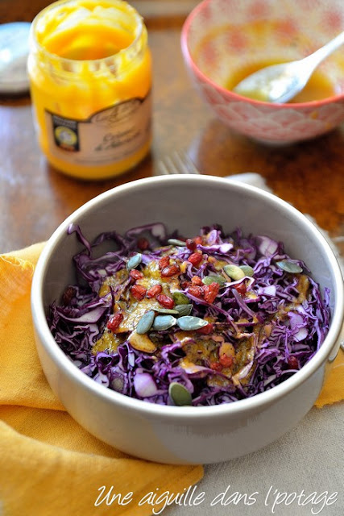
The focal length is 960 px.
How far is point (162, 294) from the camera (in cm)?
47.1
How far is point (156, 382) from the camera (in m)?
0.443
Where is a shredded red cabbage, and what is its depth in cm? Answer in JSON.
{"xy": [218, 301], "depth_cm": 46.8}
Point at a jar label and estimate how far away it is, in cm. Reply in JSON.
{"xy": [101, 133], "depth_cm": 57.8}
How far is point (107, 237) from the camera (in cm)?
52.3
